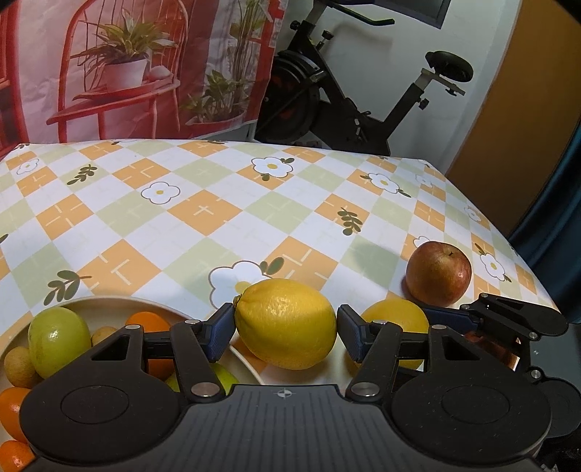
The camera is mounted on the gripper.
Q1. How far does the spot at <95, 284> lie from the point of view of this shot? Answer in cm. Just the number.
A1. 17.7

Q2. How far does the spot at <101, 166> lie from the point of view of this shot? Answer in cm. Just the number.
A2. 28.2

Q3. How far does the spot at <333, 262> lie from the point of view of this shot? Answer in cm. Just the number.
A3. 25.6

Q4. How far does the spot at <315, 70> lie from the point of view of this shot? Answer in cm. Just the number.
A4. 105.3

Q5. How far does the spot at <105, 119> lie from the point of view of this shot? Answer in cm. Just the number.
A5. 58.7

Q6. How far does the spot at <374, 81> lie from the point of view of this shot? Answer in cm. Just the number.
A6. 116.9

